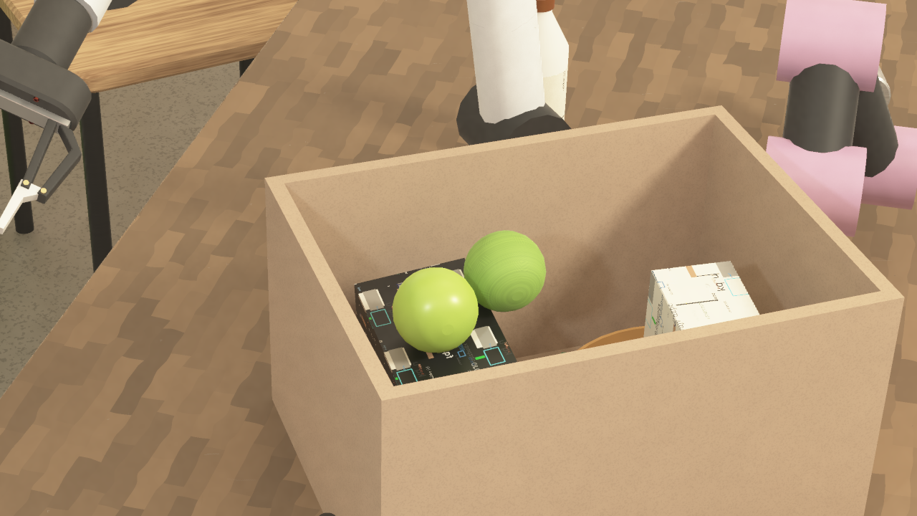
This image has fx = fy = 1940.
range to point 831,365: 1.42 meters.
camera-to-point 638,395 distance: 1.37 meters.
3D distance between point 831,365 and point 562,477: 0.22 meters.
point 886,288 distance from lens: 1.42 meters.
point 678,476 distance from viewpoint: 1.43 meters.
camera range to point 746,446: 1.44 meters.
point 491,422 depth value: 1.34 meters.
